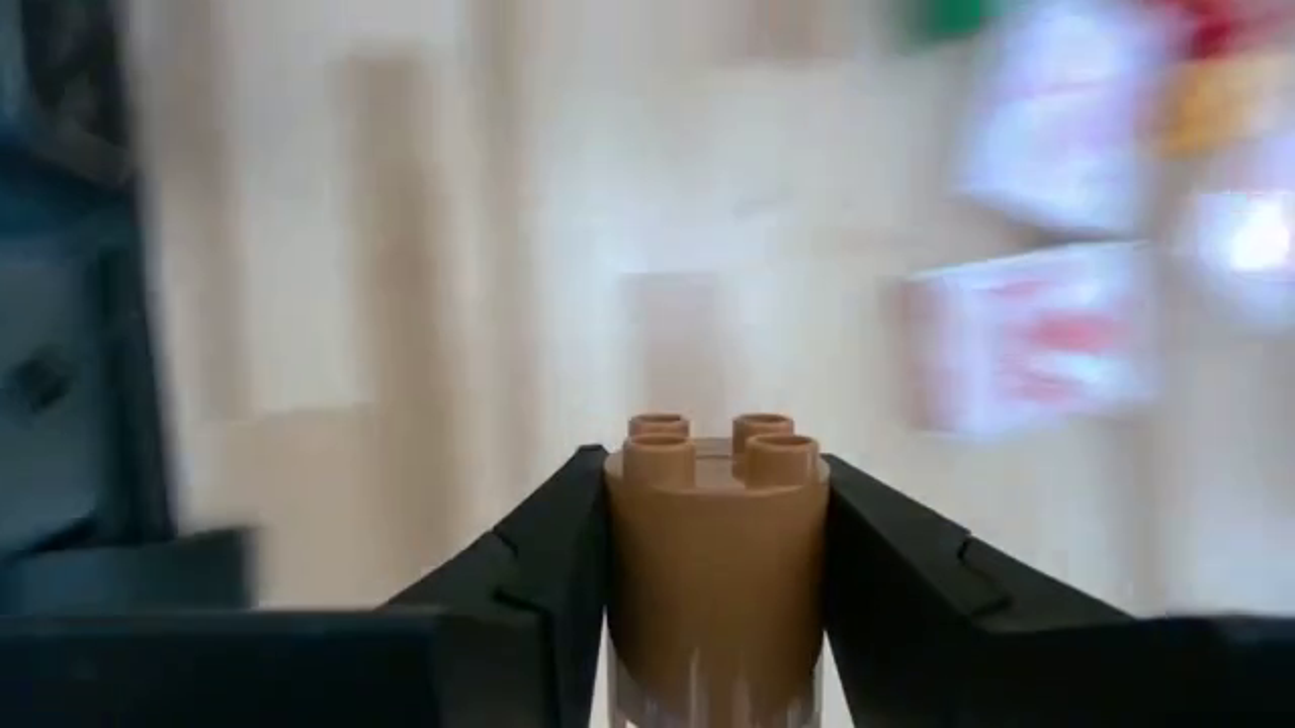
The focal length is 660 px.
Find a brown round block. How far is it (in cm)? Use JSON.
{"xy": [721, 557], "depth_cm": 7.9}
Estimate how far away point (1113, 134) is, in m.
0.27
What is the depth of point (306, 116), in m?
0.20
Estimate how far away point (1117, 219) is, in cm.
27.4
